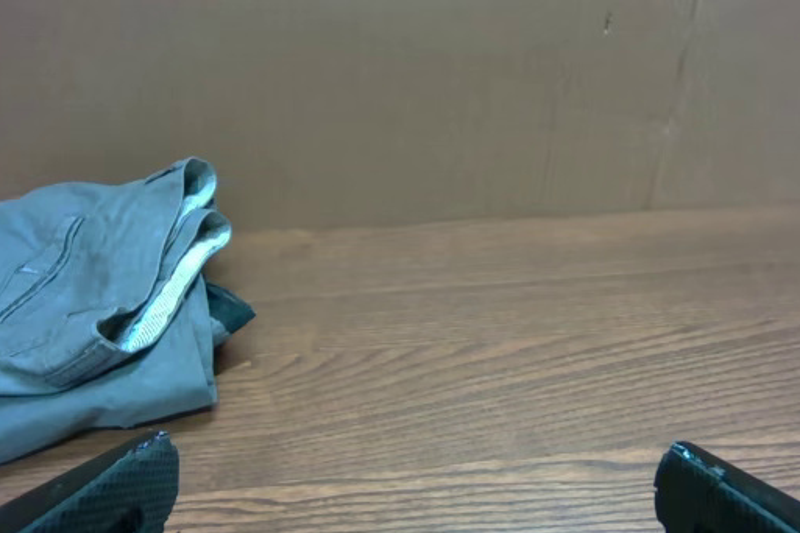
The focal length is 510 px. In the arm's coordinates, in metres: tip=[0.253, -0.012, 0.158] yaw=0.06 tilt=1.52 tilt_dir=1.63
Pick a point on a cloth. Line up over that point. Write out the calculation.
Cloth: pixel (70, 328)
Spot straight below the gripper: below the image
Error right in the image: about -0.215 m
Error up in the image: about 0.188 m
Image right, in the arm's axes = (cos(yaw), sin(yaw)) = (cos(0.06), sin(0.06)) = (0.998, 0.060)
Image up, in the arm's axes = (-sin(yaw), cos(yaw)) = (-0.060, 0.998)
Move = error right * image right + error up * image up = -0.215 * (0.998, 0.060) + 0.188 * (-0.060, 0.998) = (-0.226, 0.175) m
Target = tip + move = (0.253, -0.012) + (-0.226, 0.175) = (0.027, 0.163) m
Length of the move = sqrt((-0.226)^2 + 0.175^2) = 0.286 m
Already lined up (within 0.02 m)? 0.286 >= 0.02, so no
